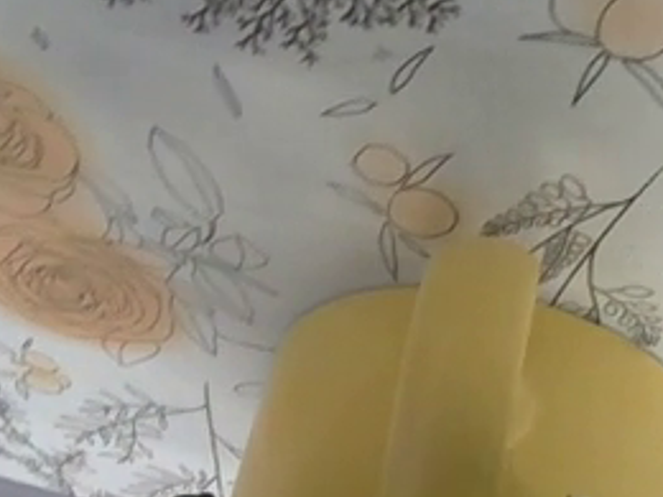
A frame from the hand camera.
### depth from camera for the surface at [409, 419]
Report lengths in centimeters. Round it.
The image puts the surface at [409, 419] at a depth of 14 cm.

### Which is at a greater distance from the camera, the surface at [529, 355] or the surface at [332, 1]?
Of the surface at [529, 355] and the surface at [332, 1], the one farther from the camera is the surface at [529, 355].

### Which one is closer to the lens, the surface at [506, 169] or the surface at [294, 347], in this image?
For the surface at [506, 169] versus the surface at [294, 347], closer to the camera is the surface at [506, 169].

### Of the surface at [164, 472] and the surface at [299, 472], which one is farther from the camera?
Given the surface at [299, 472] and the surface at [164, 472], the farther one from the lens is the surface at [164, 472].

